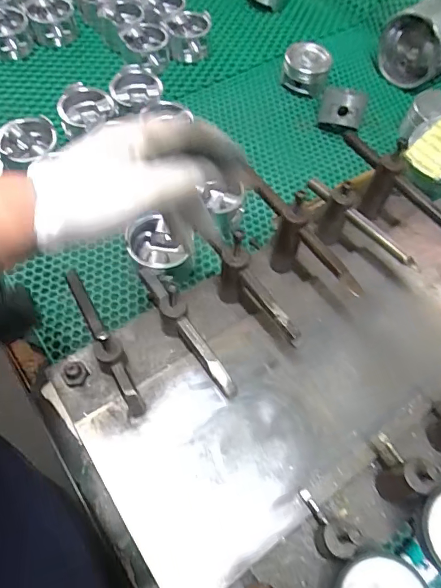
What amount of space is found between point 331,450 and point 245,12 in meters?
0.883

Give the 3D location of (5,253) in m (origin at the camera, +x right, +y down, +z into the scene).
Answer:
(-0.138, -0.026, 0.274)

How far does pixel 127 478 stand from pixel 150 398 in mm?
58

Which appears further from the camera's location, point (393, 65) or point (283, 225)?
point (393, 65)

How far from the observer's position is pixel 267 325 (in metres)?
0.374

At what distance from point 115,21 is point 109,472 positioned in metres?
0.769

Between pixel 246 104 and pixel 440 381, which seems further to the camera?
pixel 246 104

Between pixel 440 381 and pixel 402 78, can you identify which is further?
pixel 402 78

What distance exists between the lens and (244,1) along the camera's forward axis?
88.0 cm

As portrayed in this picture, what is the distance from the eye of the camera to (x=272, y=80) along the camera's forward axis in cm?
75.3

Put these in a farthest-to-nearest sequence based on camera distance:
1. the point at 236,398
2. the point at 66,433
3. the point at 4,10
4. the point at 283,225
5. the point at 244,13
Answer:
1. the point at 244,13
2. the point at 4,10
3. the point at 66,433
4. the point at 283,225
5. the point at 236,398

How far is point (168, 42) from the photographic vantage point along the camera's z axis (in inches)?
28.79

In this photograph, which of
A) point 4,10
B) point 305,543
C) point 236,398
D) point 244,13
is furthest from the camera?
point 244,13

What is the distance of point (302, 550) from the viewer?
11.52 inches

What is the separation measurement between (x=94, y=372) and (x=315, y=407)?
182 mm

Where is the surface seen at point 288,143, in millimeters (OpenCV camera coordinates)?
(114, -252, 712)

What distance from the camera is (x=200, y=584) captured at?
0.896 ft

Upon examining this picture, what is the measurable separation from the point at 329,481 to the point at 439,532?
74 millimetres

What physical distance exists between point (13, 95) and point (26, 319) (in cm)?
56.1

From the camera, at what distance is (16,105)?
69.0 centimetres

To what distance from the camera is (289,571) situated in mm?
285

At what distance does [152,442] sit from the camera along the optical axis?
317 millimetres

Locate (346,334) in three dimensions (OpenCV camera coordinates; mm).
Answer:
(113, 36, 383)
